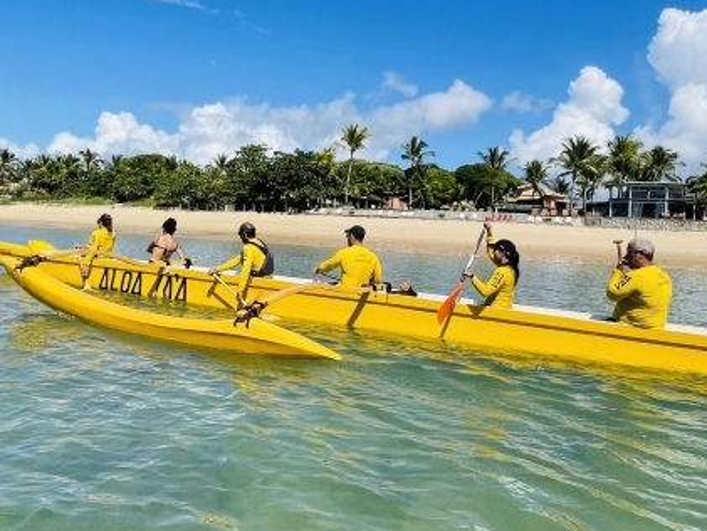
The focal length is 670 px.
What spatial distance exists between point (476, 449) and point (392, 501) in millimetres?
1253

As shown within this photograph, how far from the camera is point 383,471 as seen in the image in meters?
5.09

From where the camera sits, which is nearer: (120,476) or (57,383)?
(120,476)

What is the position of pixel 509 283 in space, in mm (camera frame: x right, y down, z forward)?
(2107, 229, 8935)

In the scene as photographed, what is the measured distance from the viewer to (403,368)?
818 centimetres

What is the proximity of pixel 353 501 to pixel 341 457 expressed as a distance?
736 millimetres

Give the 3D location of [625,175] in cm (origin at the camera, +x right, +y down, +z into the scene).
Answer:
(3107, -1027, 7441)

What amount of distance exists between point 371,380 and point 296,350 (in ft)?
3.64

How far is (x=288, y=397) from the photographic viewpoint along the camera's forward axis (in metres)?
6.96

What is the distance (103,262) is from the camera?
44.1 ft

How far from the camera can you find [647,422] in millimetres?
6382

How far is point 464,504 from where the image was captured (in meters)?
4.56

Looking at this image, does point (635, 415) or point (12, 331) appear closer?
point (635, 415)

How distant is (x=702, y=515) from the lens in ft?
14.8

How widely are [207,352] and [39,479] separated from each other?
403 cm

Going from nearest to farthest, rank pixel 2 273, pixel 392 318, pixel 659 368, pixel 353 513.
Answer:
pixel 353 513, pixel 659 368, pixel 392 318, pixel 2 273

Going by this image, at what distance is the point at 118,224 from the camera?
169 ft

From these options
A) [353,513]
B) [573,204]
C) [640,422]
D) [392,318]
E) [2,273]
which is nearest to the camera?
[353,513]

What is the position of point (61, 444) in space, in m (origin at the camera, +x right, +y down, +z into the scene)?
(-2.29, 1.40, 5.45)

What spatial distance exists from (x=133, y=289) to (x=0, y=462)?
26.8 feet

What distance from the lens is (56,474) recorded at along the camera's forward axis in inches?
192

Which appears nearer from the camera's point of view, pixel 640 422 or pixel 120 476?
pixel 120 476

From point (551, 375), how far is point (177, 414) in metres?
4.29
